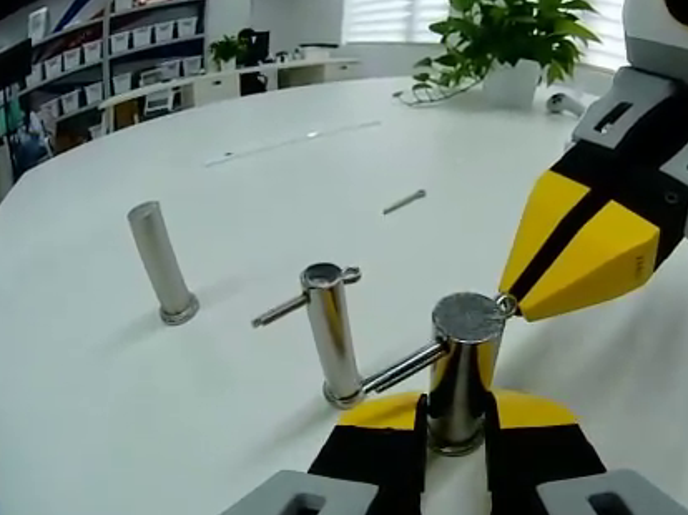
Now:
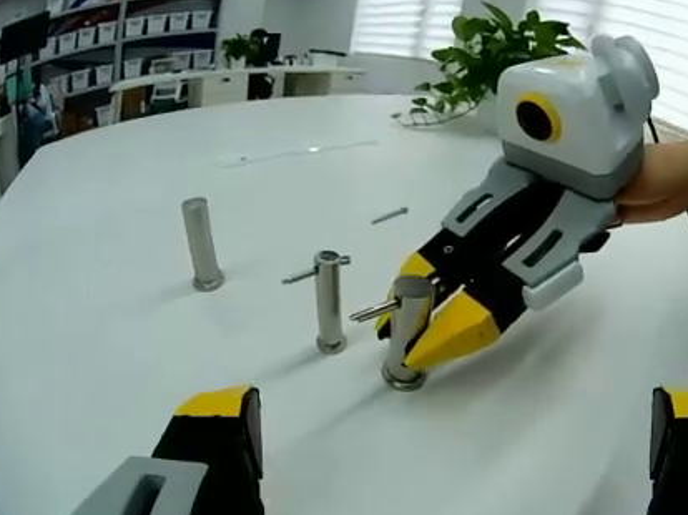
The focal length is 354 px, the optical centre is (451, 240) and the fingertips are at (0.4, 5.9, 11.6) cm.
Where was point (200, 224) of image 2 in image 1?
[155, 235]
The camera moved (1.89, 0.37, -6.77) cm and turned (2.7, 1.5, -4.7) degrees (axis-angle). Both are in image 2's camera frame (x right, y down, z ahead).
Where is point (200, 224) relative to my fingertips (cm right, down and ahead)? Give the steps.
Same point in image 1: (155, 235)
Lens distortion: too large to triangulate
Depth ≈ 19.3 cm
Right of the camera ≈ -16.7 cm
Down from the camera ≈ -1.0 cm
Offset = (right, down, depth) - fingertips = (-16.7, -1.0, 19.3) - (0.4, 5.9, 11.6) = (-17.1, -6.9, 7.7) cm
Between the fingers? no
